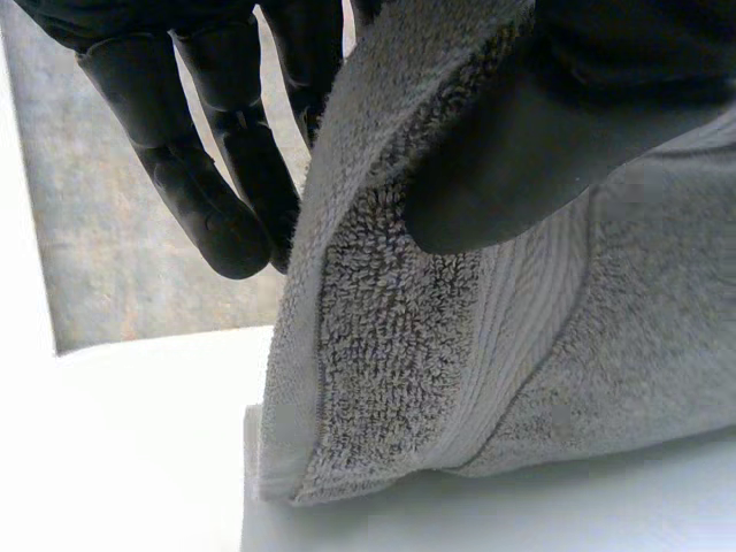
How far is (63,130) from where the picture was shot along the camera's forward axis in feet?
1.83

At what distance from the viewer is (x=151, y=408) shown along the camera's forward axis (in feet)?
1.34

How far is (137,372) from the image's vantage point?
501 millimetres

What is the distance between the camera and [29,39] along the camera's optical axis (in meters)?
0.53

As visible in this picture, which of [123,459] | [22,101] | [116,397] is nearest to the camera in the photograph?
[123,459]

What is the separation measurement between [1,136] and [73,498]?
456mm

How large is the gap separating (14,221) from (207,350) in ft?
0.88

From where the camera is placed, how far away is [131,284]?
607 millimetres

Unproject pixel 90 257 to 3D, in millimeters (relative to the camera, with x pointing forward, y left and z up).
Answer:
(588, 366, 30)

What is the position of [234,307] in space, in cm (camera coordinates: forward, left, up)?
(64.8, 19.4, -4.0)

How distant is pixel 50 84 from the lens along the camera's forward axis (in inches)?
21.49

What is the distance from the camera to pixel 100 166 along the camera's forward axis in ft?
1.89

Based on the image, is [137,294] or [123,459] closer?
[123,459]

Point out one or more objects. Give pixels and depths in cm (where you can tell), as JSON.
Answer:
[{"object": "towel", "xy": [437, 367]}, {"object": "table", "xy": [115, 461], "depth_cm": 32.6}]

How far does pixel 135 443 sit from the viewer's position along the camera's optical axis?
1.145 ft

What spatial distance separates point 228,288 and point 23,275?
23.8cm

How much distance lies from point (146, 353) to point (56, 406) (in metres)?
0.15

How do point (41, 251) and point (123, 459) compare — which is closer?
point (123, 459)
